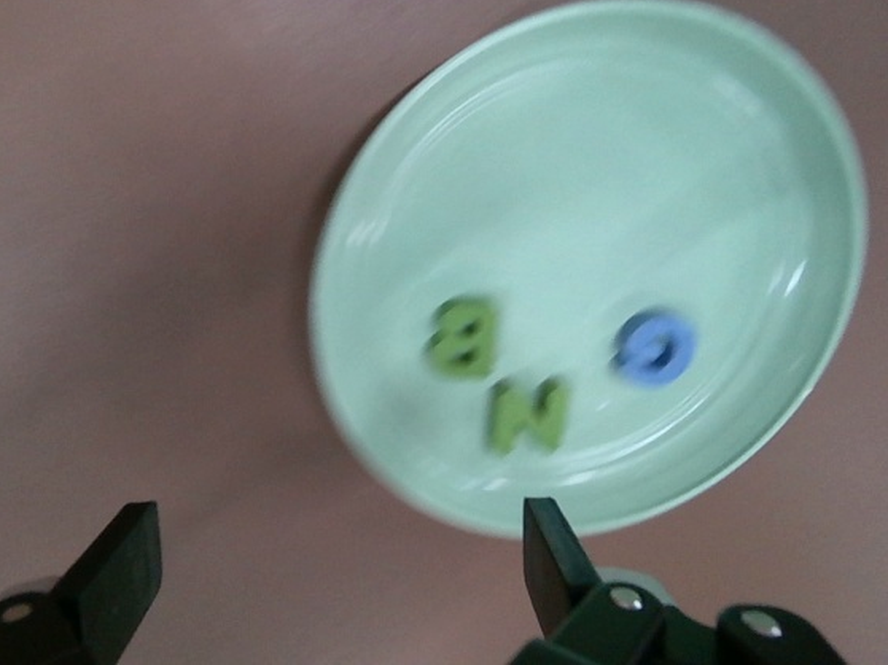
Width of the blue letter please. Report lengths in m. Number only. 0.032
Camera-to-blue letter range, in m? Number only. 0.244
